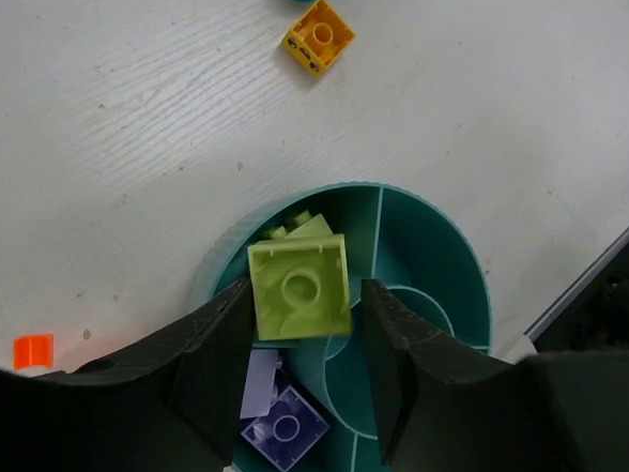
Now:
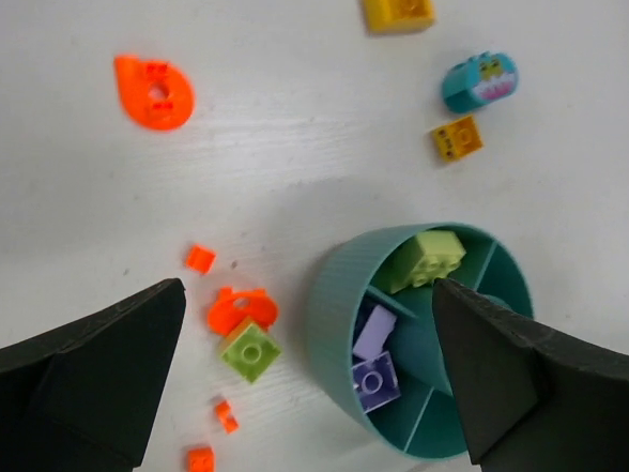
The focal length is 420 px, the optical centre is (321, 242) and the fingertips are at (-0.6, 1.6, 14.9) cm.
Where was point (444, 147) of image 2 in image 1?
[304, 58]
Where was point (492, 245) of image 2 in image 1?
[380, 192]
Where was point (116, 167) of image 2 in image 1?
out of view
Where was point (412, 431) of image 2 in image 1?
out of view
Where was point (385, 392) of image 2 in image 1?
[309, 430]
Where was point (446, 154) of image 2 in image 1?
[311, 67]
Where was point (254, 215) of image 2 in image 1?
[82, 265]
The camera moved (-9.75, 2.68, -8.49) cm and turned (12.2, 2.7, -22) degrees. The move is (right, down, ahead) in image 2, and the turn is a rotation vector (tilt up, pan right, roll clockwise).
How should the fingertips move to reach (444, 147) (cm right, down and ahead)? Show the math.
Same point in image 1: (304, 58)
Lens distortion: small
Without the rotation = (304, 58) rotated by (-12.2, -2.7, 22) degrees = (336, 158)
Disparity in x = 336 − 444 = -108 px
Pixels from centre = 336 − 321 = 15 px
Depth = (focal length × move right − pixels from centre × move ahead) / disparity = (420 × (-9.75) − 15 × (-8.49)) / (-108) = (-4095 − (-127.35)) / (-108) = -3967.65 / (-108) = 36.7 cm
Right of the camera = (x − centre x) × depth / focal length = (444 − 321) × 36.7 / 420 = 10.7 cm
Down from the camera = (y − centre y) × depth / focal length = (147 − 242) × 36.7 / 420 = -8.3 cm
From the fingertips = (right, down, depth) − fingertips = (10.7, -8.3, 36.7) − (-0.6, 1.6, 14.9) = (11.3, -9.9, 21.8) cm
Is that point where the fingertips would close? no
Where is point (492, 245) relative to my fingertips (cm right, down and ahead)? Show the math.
Same point in image 1: (380, 192)
Lens distortion: small
Without the rotation = (380, 192) rotated by (-12.2, -2.7, 22) degrees = (358, 302)
Disparity in x = 358 − 492 = -134 px
Pixels from centre = 358 − 321 = 37 px
Depth = (focal length × move right − pixels from centre × move ahead) / disparity = (420 × (-9.75) − 37 × (-8.49)) / (-134) = (-4095 − (-314.13)) / (-134) = -3780.87 / (-134) = 28.2 cm
Right of the camera = (x − centre x) × depth / focal length = (492 − 321) × 28.2 / 420 = 11.5 cm
Down from the camera = (y − centre y) × depth / focal length = (245 − 242) × 28.2 / 420 = 0.2 cm
From the fingertips = (right, down, depth) − fingertips = (11.5, 0.2, 28.2) − (-0.6, 1.6, 14.9) = (12.1, -1.4, 13.3) cm
Is that point where the fingertips would close? no
